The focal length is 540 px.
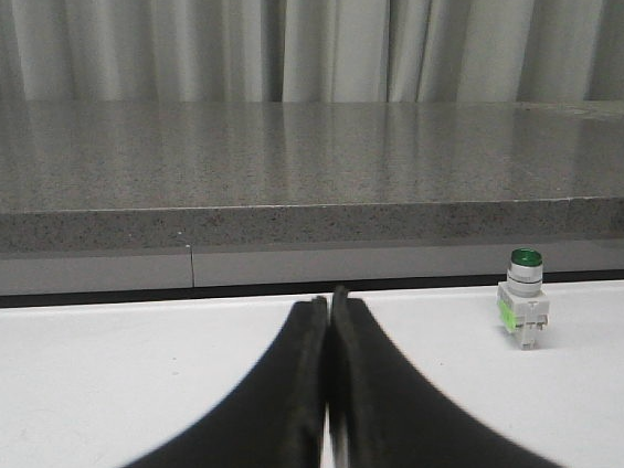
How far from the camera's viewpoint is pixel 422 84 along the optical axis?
1.097 m

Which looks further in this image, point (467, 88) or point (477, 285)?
point (467, 88)

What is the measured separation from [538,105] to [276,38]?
53.4 cm

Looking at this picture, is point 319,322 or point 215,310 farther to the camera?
point 215,310

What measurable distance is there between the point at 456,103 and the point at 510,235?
2.037 feet

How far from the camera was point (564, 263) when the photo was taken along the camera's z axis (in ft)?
1.876

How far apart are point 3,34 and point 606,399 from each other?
112.2cm

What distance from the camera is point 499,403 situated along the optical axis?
401 mm

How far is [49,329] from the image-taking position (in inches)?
19.39

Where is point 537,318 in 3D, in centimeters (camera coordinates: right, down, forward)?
(18.6, 6.9, 44.7)

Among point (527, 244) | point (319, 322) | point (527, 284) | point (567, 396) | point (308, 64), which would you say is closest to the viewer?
point (319, 322)

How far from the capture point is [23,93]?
1.061 metres

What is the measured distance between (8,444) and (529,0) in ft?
3.651

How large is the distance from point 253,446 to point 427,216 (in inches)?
18.58

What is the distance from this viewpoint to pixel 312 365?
0.091 m

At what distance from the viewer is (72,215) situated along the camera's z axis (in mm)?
493

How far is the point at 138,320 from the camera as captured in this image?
0.504 metres

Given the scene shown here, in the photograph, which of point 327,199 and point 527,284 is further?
point 327,199

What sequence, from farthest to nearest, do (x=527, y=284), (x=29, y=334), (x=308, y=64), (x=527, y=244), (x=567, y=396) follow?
(x=308, y=64) → (x=527, y=244) → (x=29, y=334) → (x=527, y=284) → (x=567, y=396)

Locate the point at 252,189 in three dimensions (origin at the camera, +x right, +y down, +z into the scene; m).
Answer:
(-0.061, -0.046, 0.557)

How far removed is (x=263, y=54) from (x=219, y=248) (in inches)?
24.80

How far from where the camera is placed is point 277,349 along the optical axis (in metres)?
0.098

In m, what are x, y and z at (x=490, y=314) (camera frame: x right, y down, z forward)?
(0.170, 0.076, 0.514)
